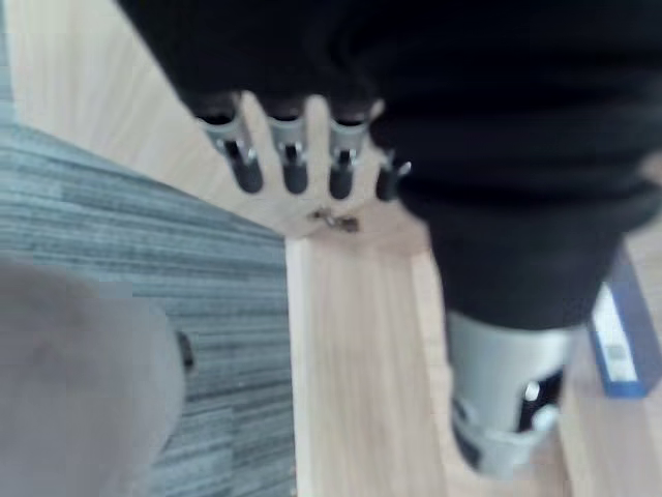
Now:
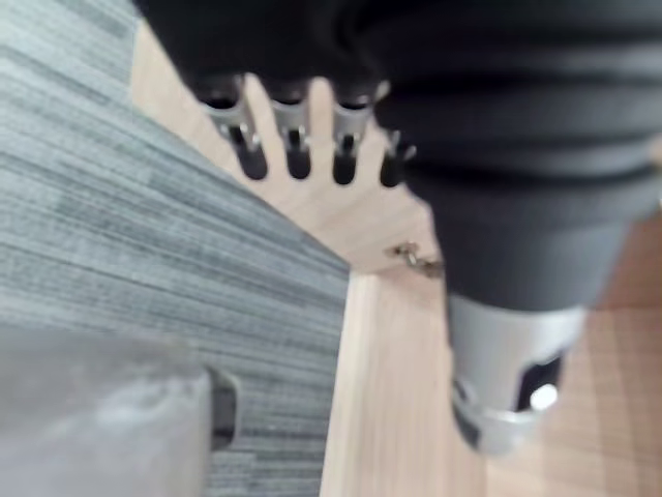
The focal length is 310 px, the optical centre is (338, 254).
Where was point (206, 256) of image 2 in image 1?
[140, 254]
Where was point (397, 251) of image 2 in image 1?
[317, 215]
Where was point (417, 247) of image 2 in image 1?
[332, 210]
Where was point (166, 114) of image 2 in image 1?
[59, 129]
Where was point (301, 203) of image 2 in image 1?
[219, 186]
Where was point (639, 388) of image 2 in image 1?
hidden
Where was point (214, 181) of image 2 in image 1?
[129, 181]
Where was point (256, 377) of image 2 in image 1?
[216, 348]
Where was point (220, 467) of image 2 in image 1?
[205, 424]
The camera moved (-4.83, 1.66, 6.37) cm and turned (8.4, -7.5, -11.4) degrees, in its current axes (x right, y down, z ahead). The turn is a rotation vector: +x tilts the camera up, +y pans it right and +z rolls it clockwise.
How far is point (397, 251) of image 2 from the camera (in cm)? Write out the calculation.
Same point in image 1: (317, 215)
Lens distortion: small
Corrected for the turn = (317, 215) rotated by (-8.4, 7.5, 11.4) degrees = (361, 261)
Parallax in x = 361 - 397 = -36 px
Pixels from centre = 361 - 338 = 23 px
Depth = (focal length * move right - pixels from centre * move ahead) / parallax = (310 * (-4.83) - 23 * 6.37) / (-36) = (-1497.3 - 146.51) / (-36) = -1643.81 / (-36) = 45.7 cm
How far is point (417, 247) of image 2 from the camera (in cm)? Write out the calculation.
Same point in image 1: (332, 210)
Lens distortion: small
Corrected for the turn = (332, 210) rotated by (-8.4, 7.5, 11.4) degrees = (377, 259)
Parallax in x = 377 - 417 = -40 px
Pixels from centre = 377 - 338 = 39 px
Depth = (focal length * move right - pixels from centre * move ahead) / parallax = (310 * (-4.83) - 39 * 6.37) / (-40) = (-1497.3 - 248.43) / (-40) = -1745.73 / (-40) = 43.6 cm
